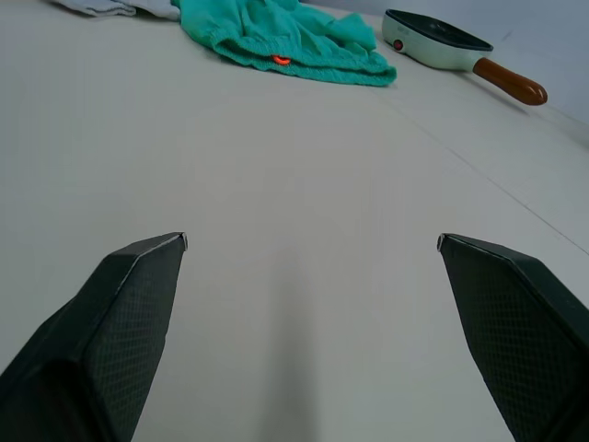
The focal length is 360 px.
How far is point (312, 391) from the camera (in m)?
0.135
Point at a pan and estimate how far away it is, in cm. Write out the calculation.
Pixel: (438, 45)
Edges: (383, 21), (543, 88)
Apparent size = sqrt((543 - 383)^2 + (88 - 21)^2) = 173 px
Actual size ≈ 28.3 cm
Distance from the camera = focal length * actual size / apparent size = 360 * 28.3 / 173 = 58.9 cm
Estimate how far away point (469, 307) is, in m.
0.085
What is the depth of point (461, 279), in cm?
9.0
